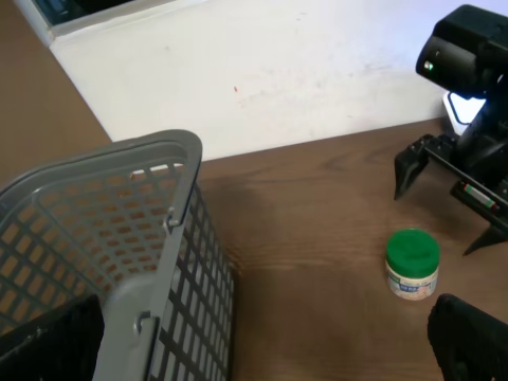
- I'd like the real length of the container at (412,259), please. Answer in inches.
- About 3.9 inches, I think.
- Which one is more in the foreground, the container at (412,259) or the grey basket at (94,227)?
- The nearer one is the container.
